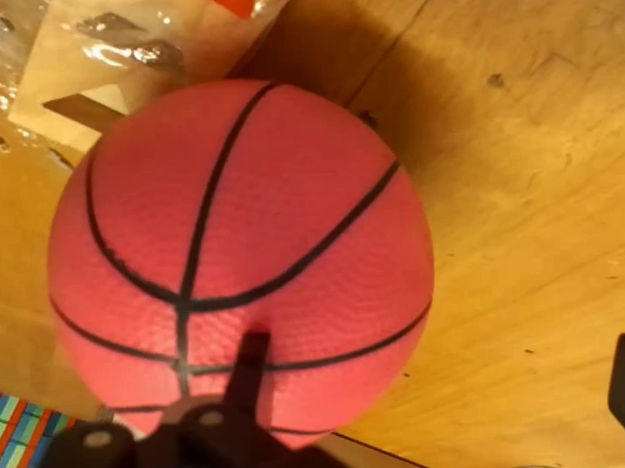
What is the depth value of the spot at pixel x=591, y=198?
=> 227 millimeters
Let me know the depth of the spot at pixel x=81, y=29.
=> 201 millimeters
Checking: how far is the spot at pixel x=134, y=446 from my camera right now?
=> 108 millimeters
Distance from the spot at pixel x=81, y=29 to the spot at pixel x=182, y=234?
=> 88 millimeters
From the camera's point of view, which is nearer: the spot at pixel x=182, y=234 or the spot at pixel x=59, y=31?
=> The spot at pixel x=182, y=234
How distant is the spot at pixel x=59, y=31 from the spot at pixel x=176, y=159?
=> 77 millimeters
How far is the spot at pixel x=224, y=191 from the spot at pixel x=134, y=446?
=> 68 millimeters
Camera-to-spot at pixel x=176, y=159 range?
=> 161 millimeters
